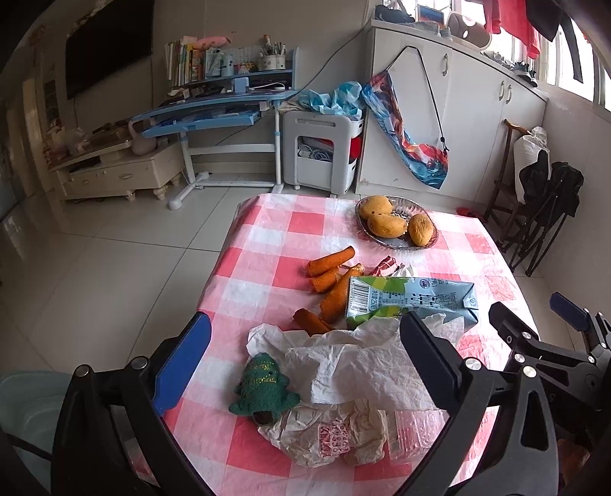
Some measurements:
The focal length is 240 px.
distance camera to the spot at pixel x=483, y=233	38.5 cm
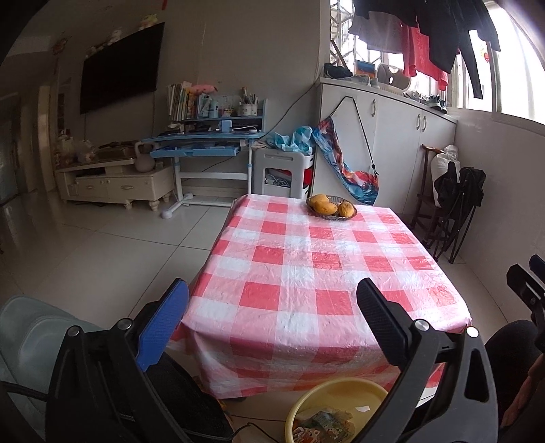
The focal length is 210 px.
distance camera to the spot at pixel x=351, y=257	40.3 cm
